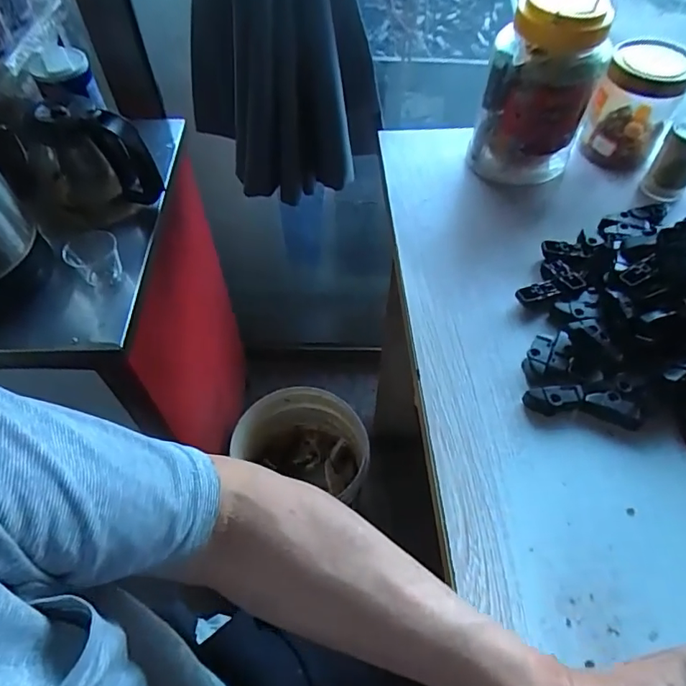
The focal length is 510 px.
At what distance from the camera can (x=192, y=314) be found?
1041 mm

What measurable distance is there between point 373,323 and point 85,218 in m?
1.024

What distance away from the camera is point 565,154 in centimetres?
60.8

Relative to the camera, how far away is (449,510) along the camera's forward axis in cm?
36.9

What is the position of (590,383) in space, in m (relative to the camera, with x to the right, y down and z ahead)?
(0.203, 0.034, 0.415)

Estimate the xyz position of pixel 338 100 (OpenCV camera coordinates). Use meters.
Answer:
(-0.005, -0.251, 0.543)

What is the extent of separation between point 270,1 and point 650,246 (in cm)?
41.5

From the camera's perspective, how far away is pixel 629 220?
0.528 m

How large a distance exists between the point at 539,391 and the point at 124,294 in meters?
0.456

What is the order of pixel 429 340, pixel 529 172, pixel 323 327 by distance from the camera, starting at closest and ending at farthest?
pixel 429 340
pixel 529 172
pixel 323 327

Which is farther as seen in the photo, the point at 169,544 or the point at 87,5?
the point at 87,5

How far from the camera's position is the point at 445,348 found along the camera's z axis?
45.9 cm

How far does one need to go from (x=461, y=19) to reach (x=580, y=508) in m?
1.342

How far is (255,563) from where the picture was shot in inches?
11.98

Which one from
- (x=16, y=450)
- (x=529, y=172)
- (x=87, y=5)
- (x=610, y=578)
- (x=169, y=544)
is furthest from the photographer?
(x=87, y=5)

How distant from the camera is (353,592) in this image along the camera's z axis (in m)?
0.284

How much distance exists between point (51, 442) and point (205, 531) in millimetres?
99

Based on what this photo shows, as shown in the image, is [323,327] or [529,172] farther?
[323,327]

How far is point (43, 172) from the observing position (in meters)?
0.632

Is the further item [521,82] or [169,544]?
[521,82]

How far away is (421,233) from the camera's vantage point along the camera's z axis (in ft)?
1.840

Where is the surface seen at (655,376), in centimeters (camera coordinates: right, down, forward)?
(25.2, 2.8, 40.6)

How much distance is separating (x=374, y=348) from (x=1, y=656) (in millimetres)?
1125
